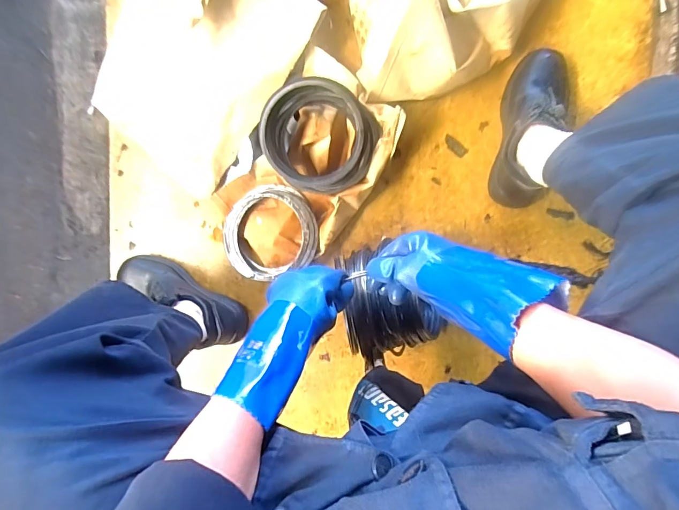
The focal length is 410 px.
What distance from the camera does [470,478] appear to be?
0.194 meters

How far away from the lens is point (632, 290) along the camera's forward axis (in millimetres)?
330

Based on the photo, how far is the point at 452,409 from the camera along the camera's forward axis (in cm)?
33.7

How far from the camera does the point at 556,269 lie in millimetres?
725

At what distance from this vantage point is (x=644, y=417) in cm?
16.5

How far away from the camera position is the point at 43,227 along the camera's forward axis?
32.54 inches

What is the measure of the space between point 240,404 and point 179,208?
1.787 feet

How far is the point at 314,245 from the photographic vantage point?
2.423ft

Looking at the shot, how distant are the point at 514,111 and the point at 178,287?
0.662m

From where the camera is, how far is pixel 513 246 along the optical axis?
73.5cm

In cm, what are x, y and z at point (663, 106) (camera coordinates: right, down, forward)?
(34.8, -15.9, 43.6)

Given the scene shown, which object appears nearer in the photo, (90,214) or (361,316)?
(361,316)

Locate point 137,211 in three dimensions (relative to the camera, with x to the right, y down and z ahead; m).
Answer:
(-0.403, -0.087, 0.812)

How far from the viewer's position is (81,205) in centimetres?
82.1

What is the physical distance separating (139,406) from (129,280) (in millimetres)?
422

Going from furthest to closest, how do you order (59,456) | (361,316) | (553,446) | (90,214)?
(90,214), (361,316), (59,456), (553,446)

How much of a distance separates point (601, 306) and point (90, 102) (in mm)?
923

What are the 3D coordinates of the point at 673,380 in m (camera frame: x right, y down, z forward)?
(0.229, 0.086, 0.278)

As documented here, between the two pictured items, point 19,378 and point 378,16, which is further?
point 378,16

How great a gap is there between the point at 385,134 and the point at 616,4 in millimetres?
482

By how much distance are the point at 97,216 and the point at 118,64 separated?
30.0 centimetres

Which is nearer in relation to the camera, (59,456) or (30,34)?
(59,456)

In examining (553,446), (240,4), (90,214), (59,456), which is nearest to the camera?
(553,446)
